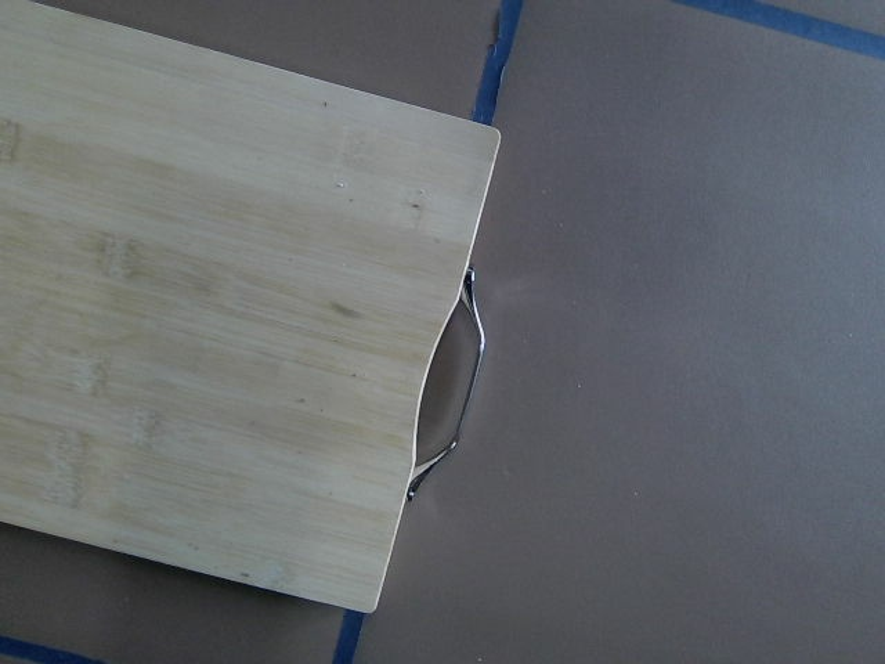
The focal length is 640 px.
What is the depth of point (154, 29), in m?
0.30
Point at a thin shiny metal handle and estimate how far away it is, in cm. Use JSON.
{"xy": [468, 287], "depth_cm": 31.1}
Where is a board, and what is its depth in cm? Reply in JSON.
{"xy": [238, 235], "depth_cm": 29.6}
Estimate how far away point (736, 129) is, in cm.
30.6
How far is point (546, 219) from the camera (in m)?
0.31
